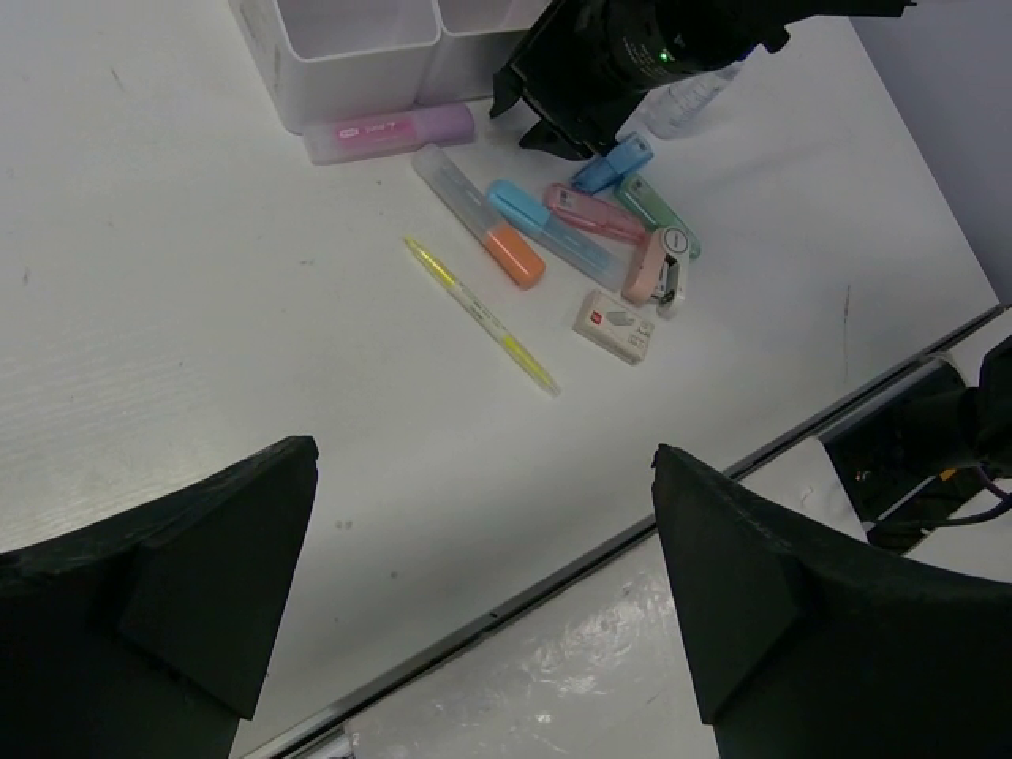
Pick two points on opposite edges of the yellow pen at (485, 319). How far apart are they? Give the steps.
Actual size ≈ 14.4 cm
Endpoints: (407, 238), (558, 394)
Size in pixels = √((558 − 407)² + (394 − 238)²) = 217 px
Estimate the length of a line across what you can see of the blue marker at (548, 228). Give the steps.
Actual size ≈ 11.7 cm
Endpoints: (491, 188), (622, 282)
Size in pixels = √((622 − 491)² + (282 − 188)²) = 161 px
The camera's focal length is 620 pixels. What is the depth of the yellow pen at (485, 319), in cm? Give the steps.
Depth = focal length × actual size / size in pixels = 620 × 14.4 / 217 = 41.1 cm
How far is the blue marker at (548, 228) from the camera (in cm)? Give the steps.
Depth = focal length × actual size / size in pixels = 620 × 11.7 / 161 = 45.1 cm
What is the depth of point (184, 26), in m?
0.39
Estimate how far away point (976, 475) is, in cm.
57.1
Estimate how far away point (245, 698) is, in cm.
11.2
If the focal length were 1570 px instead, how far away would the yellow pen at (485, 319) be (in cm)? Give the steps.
Depth = focal length × actual size / size in pixels = 1570 × 14.4 / 217 = 104.2 cm
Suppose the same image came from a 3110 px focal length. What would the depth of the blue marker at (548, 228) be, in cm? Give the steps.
Depth = focal length × actual size / size in pixels = 3110 × 11.7 / 161 = 226.0 cm
